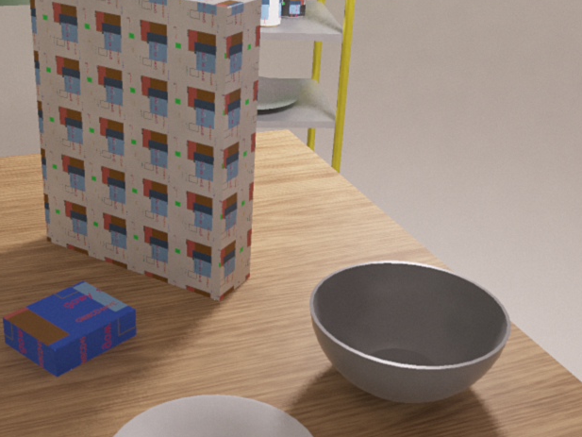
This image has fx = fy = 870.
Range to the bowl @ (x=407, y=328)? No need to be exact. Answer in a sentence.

It's about 80 cm away.

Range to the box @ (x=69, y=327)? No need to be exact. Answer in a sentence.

It's about 74 cm away.

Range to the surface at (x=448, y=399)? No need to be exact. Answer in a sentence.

It's about 73 cm away.

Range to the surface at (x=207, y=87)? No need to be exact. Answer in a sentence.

It's about 76 cm away.

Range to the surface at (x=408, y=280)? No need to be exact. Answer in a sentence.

It's about 80 cm away.

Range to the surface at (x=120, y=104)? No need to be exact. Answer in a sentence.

It's about 81 cm away.

